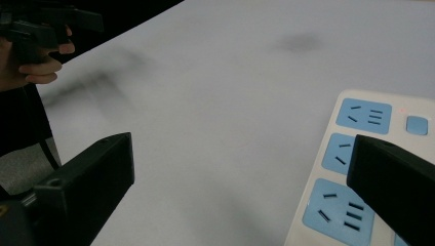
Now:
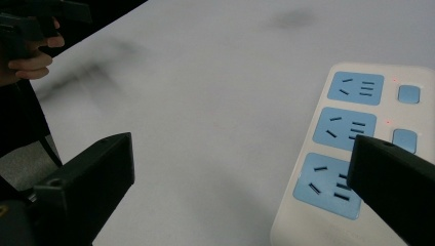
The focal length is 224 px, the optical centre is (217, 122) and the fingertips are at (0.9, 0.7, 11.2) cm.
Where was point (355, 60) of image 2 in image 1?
[362, 87]
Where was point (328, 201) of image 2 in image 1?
[338, 230]
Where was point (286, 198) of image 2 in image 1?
[295, 224]
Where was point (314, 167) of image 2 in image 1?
[323, 194]
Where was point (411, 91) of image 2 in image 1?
[419, 123]
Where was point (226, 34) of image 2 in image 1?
[234, 52]
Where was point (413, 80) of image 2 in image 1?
[421, 111]
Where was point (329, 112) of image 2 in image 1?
[338, 138]
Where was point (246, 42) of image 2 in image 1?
[254, 62]
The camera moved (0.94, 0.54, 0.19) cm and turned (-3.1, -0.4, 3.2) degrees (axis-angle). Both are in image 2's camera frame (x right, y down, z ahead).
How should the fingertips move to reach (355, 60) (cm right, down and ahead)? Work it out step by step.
Match in image 1: (362, 87)
Lens distortion: small
Corrected for the turn = (362, 87) rotated by (3.1, 0.4, -3.2) degrees = (363, 66)
Parallax in x = 363 - 355 = 8 px, too small to triangulate
Estimated depth ≈ 22.5 cm
Right of the camera ≈ 14.0 cm
Down from the camera ≈ -6.3 cm
From the fingertips = (right, down, depth) - fingertips = (14.0, -6.3, 22.5) - (0.9, 0.7, 11.2) = (13.1, -7.0, 11.3) cm
Between the fingers? no
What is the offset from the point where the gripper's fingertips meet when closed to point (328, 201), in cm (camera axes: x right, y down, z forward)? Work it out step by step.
Match in image 1: (338, 230)
Lens distortion: small
Corrected for the turn = (338, 230) rotated by (3.1, 0.4, -3.2) degrees = (343, 209)
Parallax in x = 343 - 328 = 15 px
Pixels from centre = 343 - 217 = 126 px
Depth = (focal length * move right - pixels from centre * move ahead) / parallax = (224 * 0.94 - 126 * 0.19) / 15 = (210.56 - 23.94) / 15 = 186.62 / 15 = 12.4 cm
Right of the camera = (x - centre x) * depth / focal length = (328 - 217) * 12.4 / 224 = 6.1 cm
Down from the camera = (y - centre y) * depth / focal length = (201 - 122) * 12.4 / 224 = 4.4 cm
From the fingertips = (right, down, depth) - fingertips = (6.1, 4.4, 12.4) - (0.9, 0.7, 11.2) = (5.2, 3.7, 1.2) cm
Between the fingers? no
